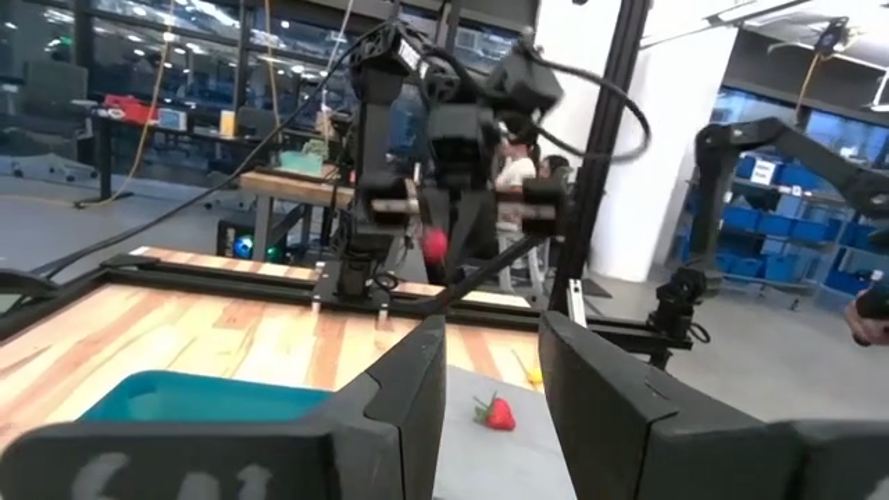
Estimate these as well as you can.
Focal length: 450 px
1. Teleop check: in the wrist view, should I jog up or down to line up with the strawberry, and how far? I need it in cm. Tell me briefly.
Nudge it 27.8 cm down.
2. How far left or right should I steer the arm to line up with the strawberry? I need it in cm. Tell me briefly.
Just about 4.0 cm right.
